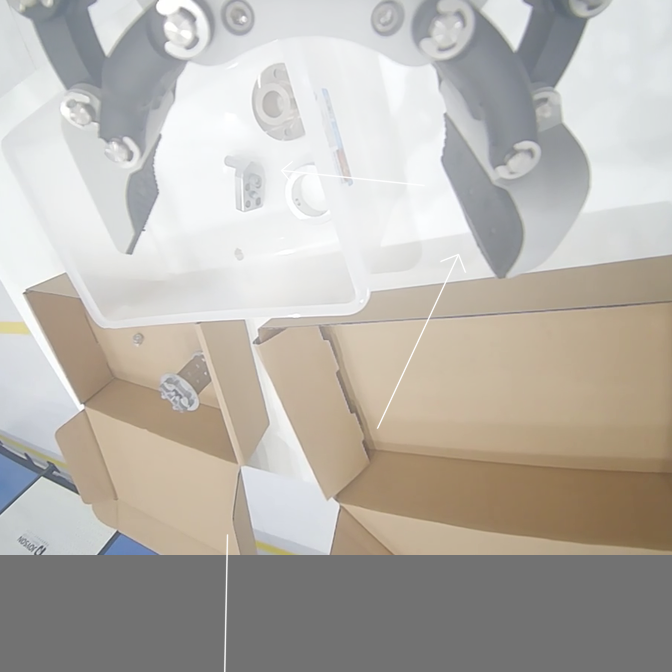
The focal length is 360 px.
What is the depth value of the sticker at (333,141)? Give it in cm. 20.0 cm
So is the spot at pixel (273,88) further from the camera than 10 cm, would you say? yes
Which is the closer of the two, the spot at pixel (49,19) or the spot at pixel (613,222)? the spot at pixel (49,19)
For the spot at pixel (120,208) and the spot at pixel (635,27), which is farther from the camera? the spot at pixel (635,27)
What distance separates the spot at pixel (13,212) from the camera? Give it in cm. 49.3 cm
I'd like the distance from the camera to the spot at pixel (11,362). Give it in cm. 237.5 cm
